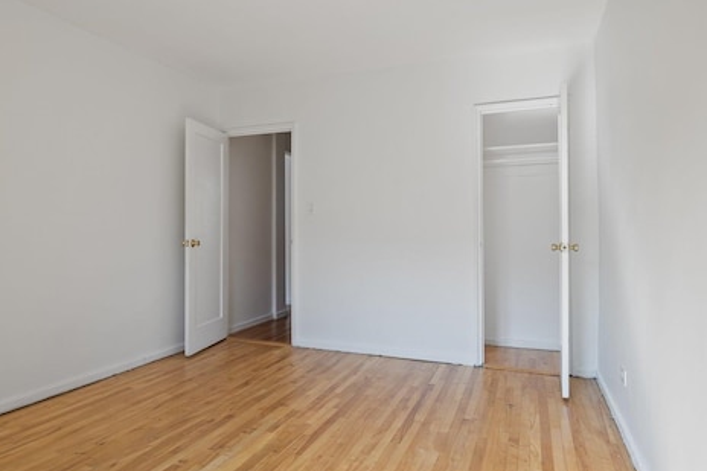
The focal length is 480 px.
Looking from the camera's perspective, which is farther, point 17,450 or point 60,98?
point 60,98

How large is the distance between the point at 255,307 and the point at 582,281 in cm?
353

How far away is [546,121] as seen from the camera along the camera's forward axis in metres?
4.77

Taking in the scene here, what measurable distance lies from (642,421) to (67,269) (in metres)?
3.50

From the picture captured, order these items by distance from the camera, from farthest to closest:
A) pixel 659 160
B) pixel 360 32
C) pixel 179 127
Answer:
pixel 179 127
pixel 360 32
pixel 659 160

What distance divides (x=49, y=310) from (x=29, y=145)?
111 cm

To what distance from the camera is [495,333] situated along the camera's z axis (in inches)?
191

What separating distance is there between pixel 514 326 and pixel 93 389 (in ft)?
12.3

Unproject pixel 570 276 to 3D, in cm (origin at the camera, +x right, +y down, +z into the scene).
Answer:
(170, 32, 391)

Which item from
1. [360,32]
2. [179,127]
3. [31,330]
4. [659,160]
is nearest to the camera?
[659,160]

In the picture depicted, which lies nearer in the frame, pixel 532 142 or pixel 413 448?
pixel 413 448

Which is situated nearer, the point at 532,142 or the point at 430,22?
the point at 430,22

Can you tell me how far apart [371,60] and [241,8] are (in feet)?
4.50

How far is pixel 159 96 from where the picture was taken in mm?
4088

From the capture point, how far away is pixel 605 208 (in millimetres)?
3382

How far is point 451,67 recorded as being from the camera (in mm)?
4166

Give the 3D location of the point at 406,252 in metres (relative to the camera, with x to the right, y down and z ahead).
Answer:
(0.45, 0.15, 4.29)

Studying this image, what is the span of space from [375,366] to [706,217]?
2932 millimetres

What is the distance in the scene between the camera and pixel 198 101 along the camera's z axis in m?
4.58

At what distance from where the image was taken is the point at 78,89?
10.9 feet

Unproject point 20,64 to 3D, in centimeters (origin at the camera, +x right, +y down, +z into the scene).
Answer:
(-214, -110, 289)

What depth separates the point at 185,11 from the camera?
123 inches

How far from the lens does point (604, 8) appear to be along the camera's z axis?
10.7ft
